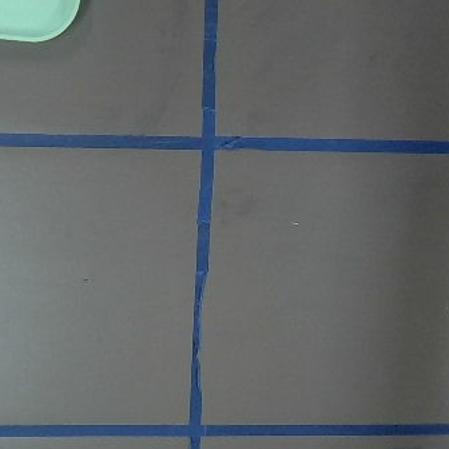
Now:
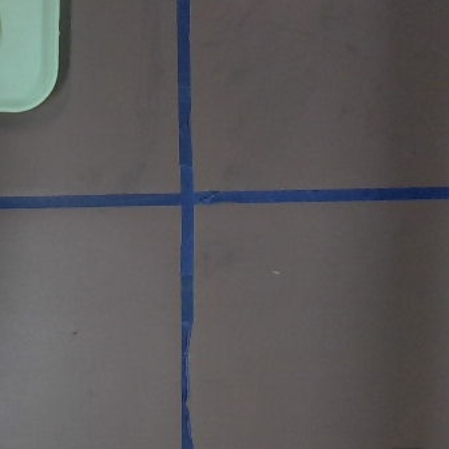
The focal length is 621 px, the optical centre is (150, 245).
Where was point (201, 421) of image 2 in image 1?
[211, 373]
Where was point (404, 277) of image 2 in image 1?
[422, 232]
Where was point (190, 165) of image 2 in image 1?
[213, 108]
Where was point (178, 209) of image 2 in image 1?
[198, 153]
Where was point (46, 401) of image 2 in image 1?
[53, 349]
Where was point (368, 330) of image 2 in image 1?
[383, 285]
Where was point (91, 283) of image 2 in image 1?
[105, 228]
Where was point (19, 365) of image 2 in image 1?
[26, 311]
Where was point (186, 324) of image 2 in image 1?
[201, 273]
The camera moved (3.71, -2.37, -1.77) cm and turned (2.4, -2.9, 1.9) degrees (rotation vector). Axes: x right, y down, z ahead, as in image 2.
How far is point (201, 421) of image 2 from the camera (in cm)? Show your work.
Same point in image 1: (211, 373)
Lens distortion: small
Without the rotation = (211, 373) rotated by (-2.4, 2.9, -1.9) degrees = (248, 399)
Shift in x = 248 - 201 = 47 px
Pixels from centre = 248 - 150 = 98 px
Depth = (focal length * move right - pixels from centre * move ahead) / shift = (621 * 3.71 - 98 * (-1.77)) / 47 = (2303.91 - (-173.46)) / 47 = 2477.37 / 47 = 52.7 cm
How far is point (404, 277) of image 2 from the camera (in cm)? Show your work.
Same point in image 1: (422, 232)
Lens distortion: small
Without the rotation = (422, 232) rotated by (-2.4, 2.9, -1.9) degrees = (460, 248)
Shift in x = 460 - 404 = 56 px
Pixels from centre = 460 - 150 = 310 px
Depth = (focal length * move right - pixels from centre * move ahead) / shift = (621 * 3.71 - 310 * (-1.77)) / 56 = (2303.91 - (-548.7)) / 56 = 2852.61 / 56 = 50.9 cm
